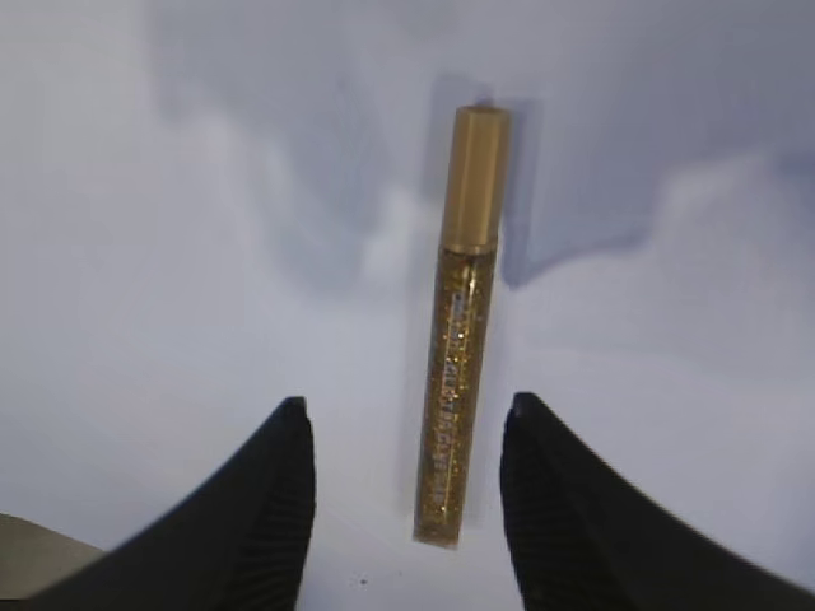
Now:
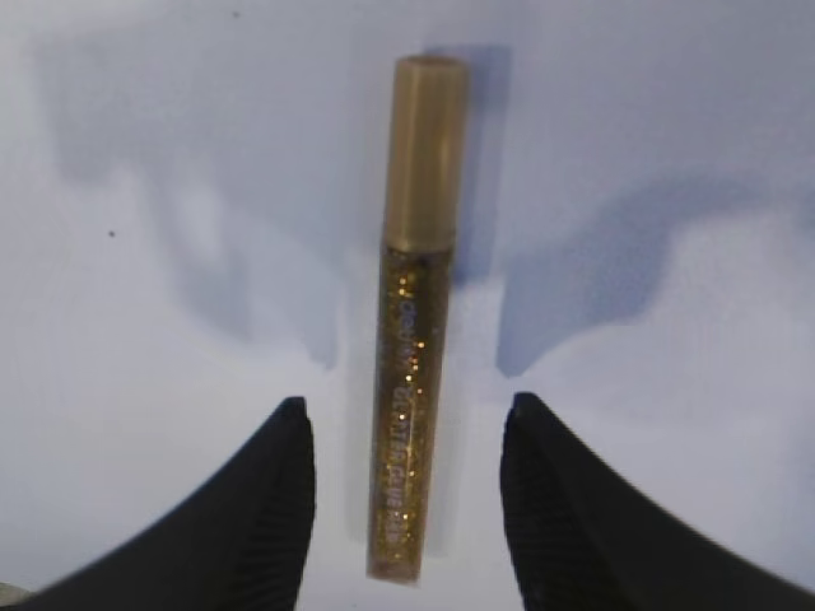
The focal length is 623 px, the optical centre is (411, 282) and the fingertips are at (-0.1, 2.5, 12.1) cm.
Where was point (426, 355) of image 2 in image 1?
[471, 339]
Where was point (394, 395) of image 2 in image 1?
[444, 371]
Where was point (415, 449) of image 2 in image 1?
[459, 420]
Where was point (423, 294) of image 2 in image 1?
[470, 287]
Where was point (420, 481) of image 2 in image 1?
[462, 449]
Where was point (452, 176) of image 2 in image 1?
[496, 196]
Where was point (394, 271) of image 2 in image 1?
[448, 269]
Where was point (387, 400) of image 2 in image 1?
[438, 375]
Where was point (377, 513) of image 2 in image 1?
[425, 477]
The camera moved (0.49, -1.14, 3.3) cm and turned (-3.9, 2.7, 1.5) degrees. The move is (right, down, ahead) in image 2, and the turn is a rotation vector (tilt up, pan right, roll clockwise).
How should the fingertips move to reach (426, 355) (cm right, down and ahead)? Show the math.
Match in image 1: (471, 339)
Lens distortion: small
With the camera's turn undone = (471, 339) rotated by (3.9, -2.7, -1.5) degrees = (442, 295)
Parallax in y = 295 − 355 = -60 px
Pixels from centre = 295 − 282 = 13 px
Depth = (focal length × move down − pixels from centre × move ahead) ÷ parallax = (623 × (-1.14) − 13 × 3.3) ÷ (-60) = (-710.22 − 42.9) ÷ (-60) = -753.12 ÷ (-60) = 12.6 cm
Right of the camera = (x − centre x) × depth ÷ focal length = (426 − 411) × 12.6 ÷ 623 = 0.3 cm
Down from the camera = (y − centre y) × depth ÷ focal length = (355 − 282) × 12.6 ÷ 623 = 1.5 cm
Offset = (right, down, depth) − fingertips = (0.3, 1.5, 12.6) − (-0.1, 2.5, 12.1) = (0.4, -1.0, 0.5) cm
Between the fingers? maybe
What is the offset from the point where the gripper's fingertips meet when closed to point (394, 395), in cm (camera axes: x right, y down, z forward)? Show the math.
Match in image 1: (444, 371)
Lens distortion: small
With the camera's turn undone = (444, 371) rotated by (3.9, -2.7, -1.5) degrees = (416, 327)
Parallax in y = 327 − 395 = -68 px
Pixels from centre = 327 − 282 = 45 px
Depth = (focal length × move down − pixels from centre × move ahead) ÷ parallax = (623 × (-1.14) − 45 × 3.3) ÷ (-68) = (-710.22 − 148.5) ÷ (-68) = -858.72 ÷ (-68) = 12.6 cm
Right of the camera = (x − centre x) × depth ÷ focal length = (394 − 411) × 12.6 ÷ 623 = -0.3 cm
Down from the camera = (y − centre y) × depth ÷ focal length = (395 − 282) × 12.6 ÷ 623 = 2.3 cm
Offset = (right, down, depth) − fingertips = (-0.3, 2.3, 12.6) − (-0.1, 2.5, 12.1) = (-0.2, -0.2, 0.5) cm
Between the fingers? maybe
